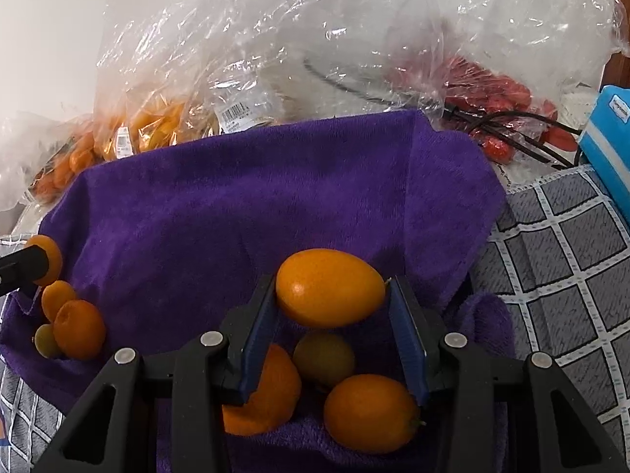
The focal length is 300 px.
I'm about to grab the yellowish fruit @ column 323, row 287. How wide is it in mm?
Answer:
30
Estimate depth: the yellowish fruit @ column 323, row 287. [mm]
Answer:
102
wondering how long the yellowish fruit @ column 323, row 287 is
[mm]
Answer:
41
